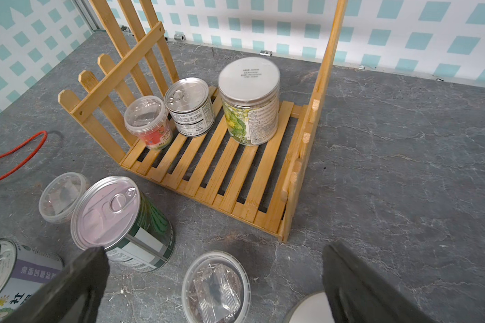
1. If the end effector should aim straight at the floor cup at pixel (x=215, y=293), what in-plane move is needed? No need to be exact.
Right by 0 millimetres / down by 151 millimetres.
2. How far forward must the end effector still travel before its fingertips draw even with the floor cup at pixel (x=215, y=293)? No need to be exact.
77 millimetres.
